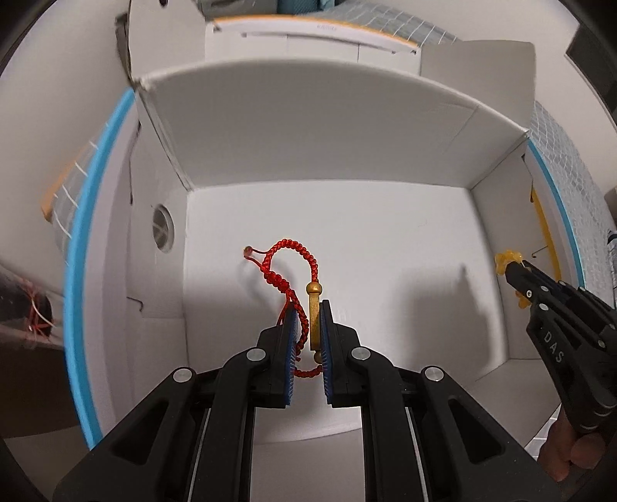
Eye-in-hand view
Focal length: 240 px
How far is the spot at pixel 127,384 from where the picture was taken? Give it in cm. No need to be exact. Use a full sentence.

The distance between the lens and the spot at pixel 127,384 is 7cm.

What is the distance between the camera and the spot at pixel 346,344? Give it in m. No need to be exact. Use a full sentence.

From the lens, the spot at pixel 346,344 is about 0.08m away.

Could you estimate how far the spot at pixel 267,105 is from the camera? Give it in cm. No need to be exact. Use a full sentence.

Relative to the camera, the spot at pixel 267,105 sits at a depth of 13cm.

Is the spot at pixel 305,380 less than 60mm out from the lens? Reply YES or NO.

NO.

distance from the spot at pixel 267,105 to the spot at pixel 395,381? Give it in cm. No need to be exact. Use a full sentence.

Measured point to point, the spot at pixel 267,105 and the spot at pixel 395,381 are 16cm apart.

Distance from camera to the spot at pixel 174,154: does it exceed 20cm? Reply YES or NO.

NO.

